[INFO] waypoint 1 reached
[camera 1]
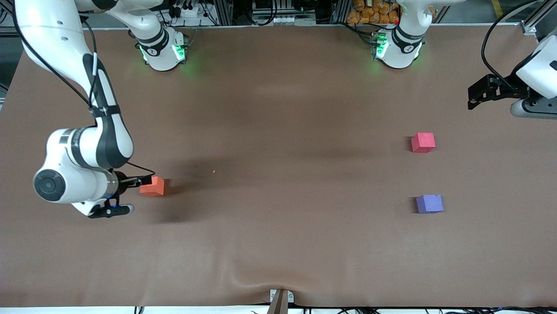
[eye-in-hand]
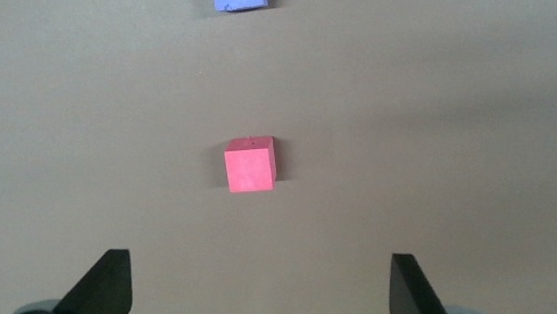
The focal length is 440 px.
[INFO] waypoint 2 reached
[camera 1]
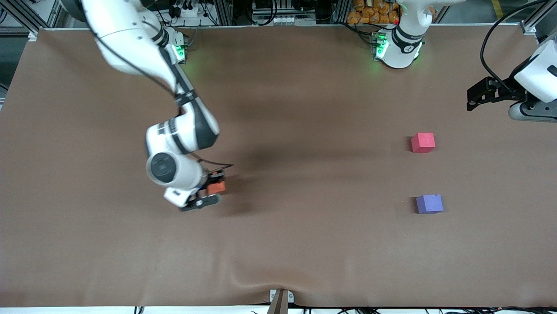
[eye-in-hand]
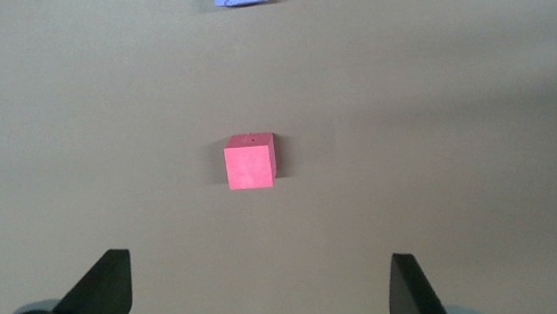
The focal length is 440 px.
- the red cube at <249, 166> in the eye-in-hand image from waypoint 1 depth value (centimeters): 59.2
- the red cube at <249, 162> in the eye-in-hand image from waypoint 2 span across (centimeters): 6.7
